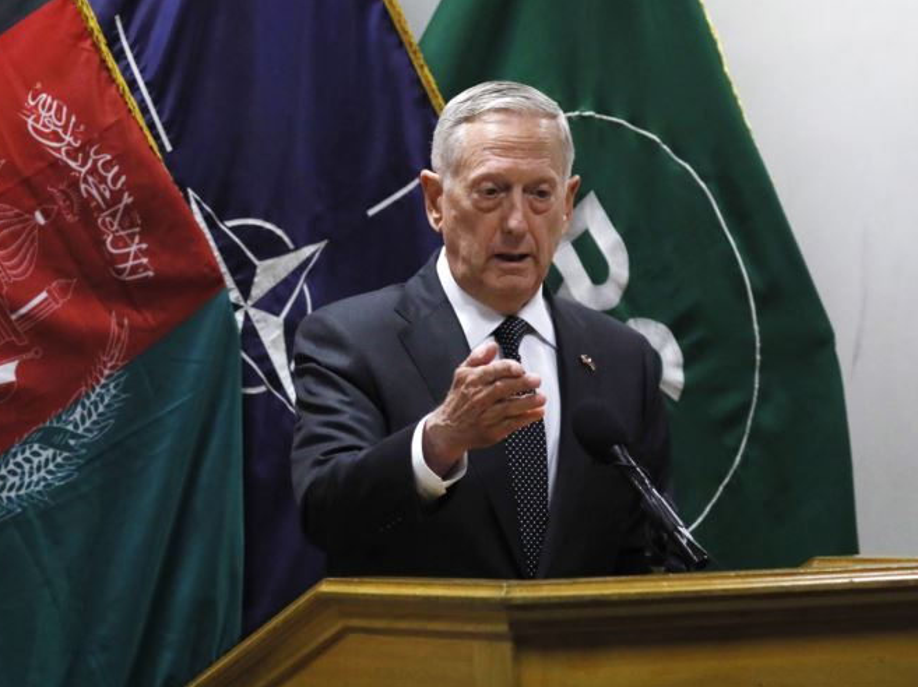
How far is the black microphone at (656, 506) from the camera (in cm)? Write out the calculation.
Opposite edges: (581, 405), (695, 570)
Actual span across the view ≈ 22.1 cm
Span in pixels = √((695 − 581)² + (570 − 405)²) = 201 px
Focal length ≈ 4250 px
Depth = focal length × actual span ÷ span in pixels = 4250 × 22.1 ÷ 201 = 467.3 cm
